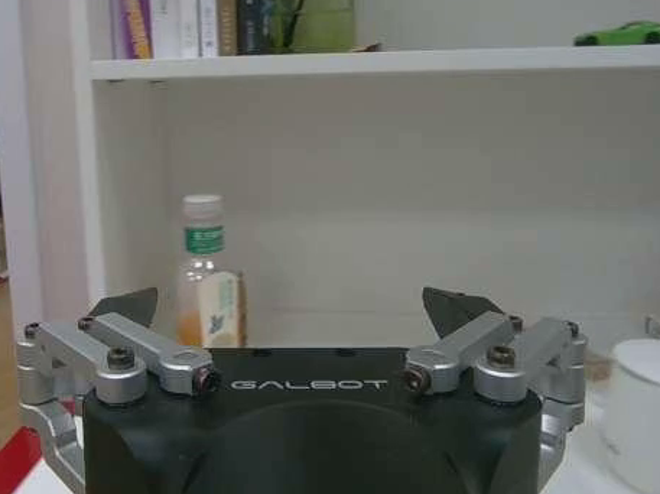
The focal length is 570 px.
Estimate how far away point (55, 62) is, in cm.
81.9
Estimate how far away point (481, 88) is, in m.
0.735
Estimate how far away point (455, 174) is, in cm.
75.6
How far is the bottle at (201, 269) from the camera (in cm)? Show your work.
Physical size ≈ 3.9 cm
Edges: (180, 268), (216, 271)
Size in the image = sqrt((216 - 180)^2 + (271 - 268)^2) = 36 px
Depth = focal length * physical size / size in the image = 570 * 3.9 / 36 = 61.8 cm
